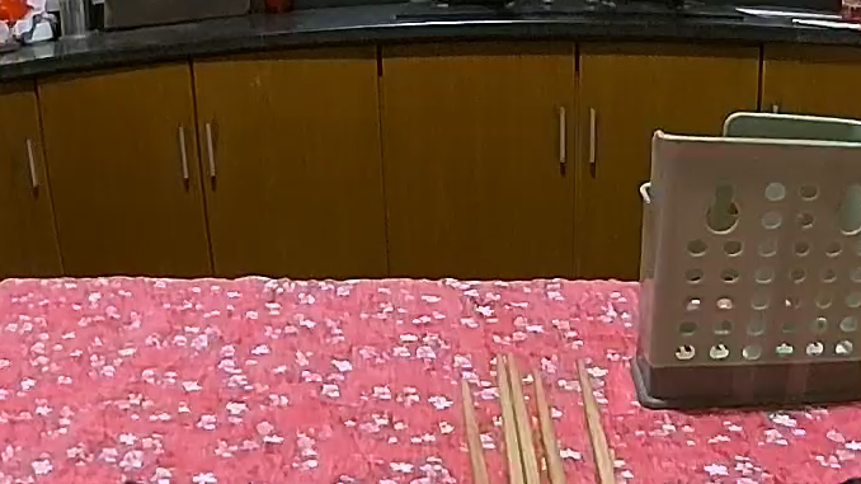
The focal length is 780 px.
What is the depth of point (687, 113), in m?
1.478
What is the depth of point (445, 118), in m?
1.466
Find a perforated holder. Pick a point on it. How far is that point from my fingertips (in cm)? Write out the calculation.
Where the fingertips would meet: pixel (497, 479), depth: about 13.1 cm
Perforated holder: pixel (766, 217), depth: about 35.4 cm
Ahead = object depth - fingertip depth = 35.4 - 13.1 = 22.3 cm
Right of the fingertips: about 12.7 cm
Down from the fingertips: about -6.2 cm
Distance = sqrt(ahead^2 + right^2 + down^2) = sqrt(22.3^2 + 12.7^2 + (-6.2)^2) = 26.4 cm
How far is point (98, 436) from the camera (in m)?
0.356
